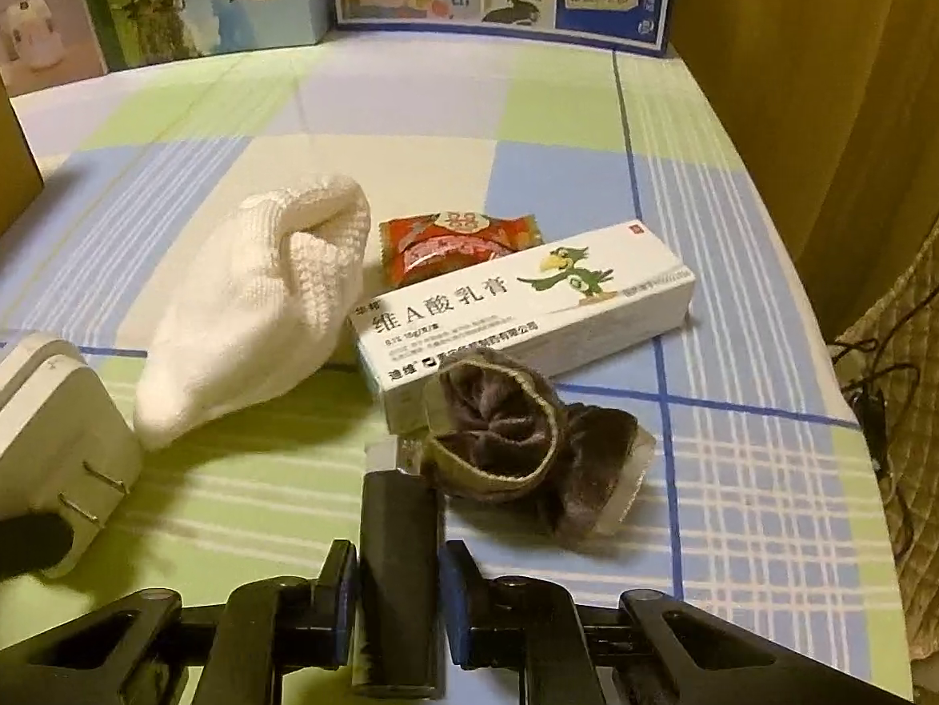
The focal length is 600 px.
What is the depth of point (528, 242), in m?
0.242
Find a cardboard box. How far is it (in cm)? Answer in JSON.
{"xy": [565, 304], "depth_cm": 19.4}
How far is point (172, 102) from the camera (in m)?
0.382
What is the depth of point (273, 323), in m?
0.161
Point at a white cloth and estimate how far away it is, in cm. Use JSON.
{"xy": [258, 311], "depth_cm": 16.0}
